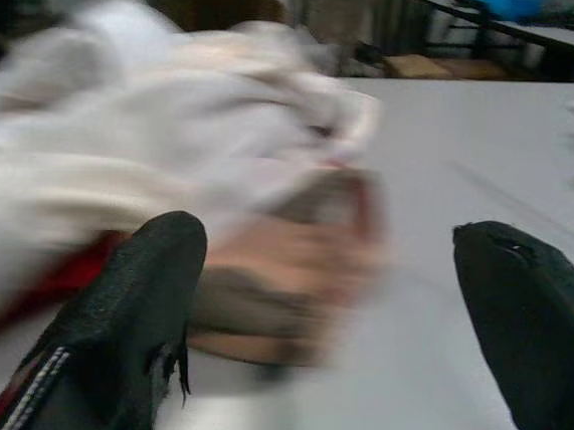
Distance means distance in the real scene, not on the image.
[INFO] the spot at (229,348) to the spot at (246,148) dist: 11.6 cm
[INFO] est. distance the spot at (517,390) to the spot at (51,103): 30.9 cm
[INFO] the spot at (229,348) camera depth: 20.7 cm
